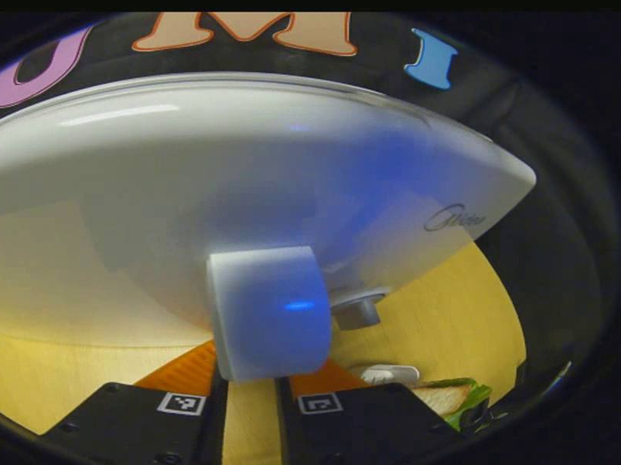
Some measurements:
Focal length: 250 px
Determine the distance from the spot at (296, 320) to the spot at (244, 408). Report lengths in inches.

8.0 in

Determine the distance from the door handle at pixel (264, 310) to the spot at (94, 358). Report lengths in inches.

9.8 in

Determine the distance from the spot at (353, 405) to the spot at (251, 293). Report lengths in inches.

2.4 in

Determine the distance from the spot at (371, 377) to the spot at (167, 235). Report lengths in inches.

9.7 in

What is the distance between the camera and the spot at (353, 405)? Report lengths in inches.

2.6 in

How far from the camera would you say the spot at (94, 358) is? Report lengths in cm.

14.5 cm

